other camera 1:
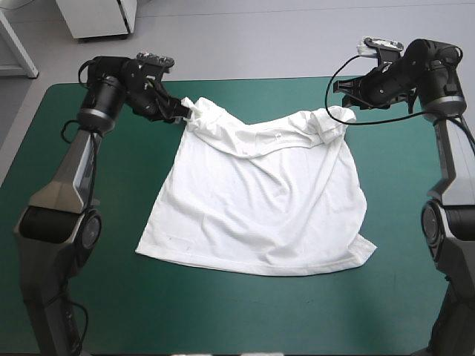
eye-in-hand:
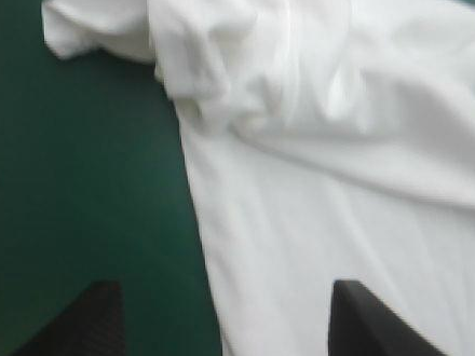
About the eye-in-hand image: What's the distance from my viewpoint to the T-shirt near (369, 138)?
It's roughly 28 cm from the lens.
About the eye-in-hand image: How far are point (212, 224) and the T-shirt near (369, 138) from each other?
I get 9 cm.
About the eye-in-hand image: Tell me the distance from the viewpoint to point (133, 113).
Point (133, 113) sits about 29 cm away.
